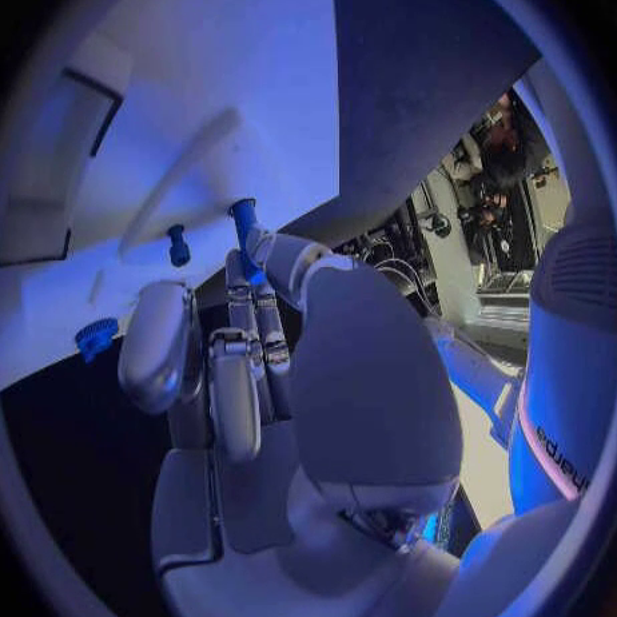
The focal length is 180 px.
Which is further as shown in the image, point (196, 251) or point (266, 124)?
point (196, 251)

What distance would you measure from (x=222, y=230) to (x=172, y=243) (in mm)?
50

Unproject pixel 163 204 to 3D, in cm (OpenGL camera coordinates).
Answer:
(-7.7, 4.5, -7.1)

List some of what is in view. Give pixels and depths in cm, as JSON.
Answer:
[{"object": "small blue peg", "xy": [243, 218], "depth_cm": 11.2}]

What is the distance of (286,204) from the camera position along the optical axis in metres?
0.16

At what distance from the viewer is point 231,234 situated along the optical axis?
153mm

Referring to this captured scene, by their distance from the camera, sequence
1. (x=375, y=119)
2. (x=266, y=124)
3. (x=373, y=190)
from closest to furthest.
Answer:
(x=266, y=124)
(x=375, y=119)
(x=373, y=190)

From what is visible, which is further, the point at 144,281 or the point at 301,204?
the point at 301,204

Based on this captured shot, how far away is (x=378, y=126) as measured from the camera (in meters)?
0.11

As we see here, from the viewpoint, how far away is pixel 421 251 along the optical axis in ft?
1.72

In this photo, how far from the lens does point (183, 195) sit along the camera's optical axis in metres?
0.07

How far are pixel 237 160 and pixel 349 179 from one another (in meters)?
0.14

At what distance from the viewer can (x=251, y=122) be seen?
6.5cm

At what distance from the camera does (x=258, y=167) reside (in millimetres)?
95

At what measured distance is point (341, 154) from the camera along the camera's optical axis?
0.13 metres

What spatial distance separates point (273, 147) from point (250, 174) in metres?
0.02

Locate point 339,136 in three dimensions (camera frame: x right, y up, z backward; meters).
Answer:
(0.023, 0.101, -0.108)

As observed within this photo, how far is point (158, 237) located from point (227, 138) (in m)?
0.07
